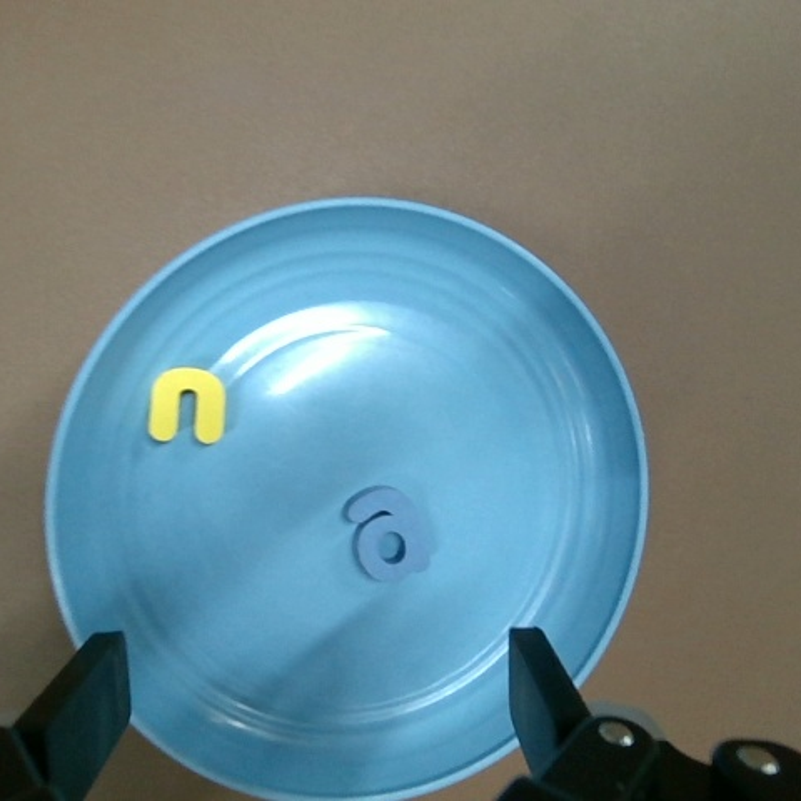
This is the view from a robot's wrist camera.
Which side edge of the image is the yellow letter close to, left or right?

left

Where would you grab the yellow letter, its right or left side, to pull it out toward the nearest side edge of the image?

left

